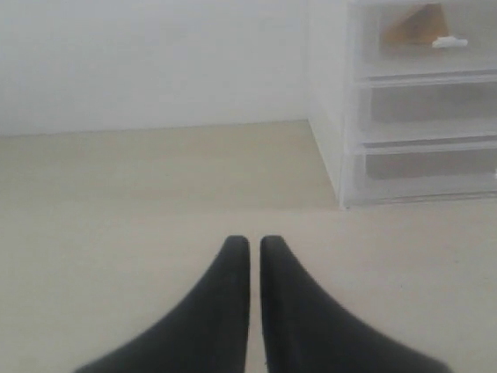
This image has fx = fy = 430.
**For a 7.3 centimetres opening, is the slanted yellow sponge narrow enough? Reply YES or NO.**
YES.

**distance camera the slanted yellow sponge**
39.3 centimetres.

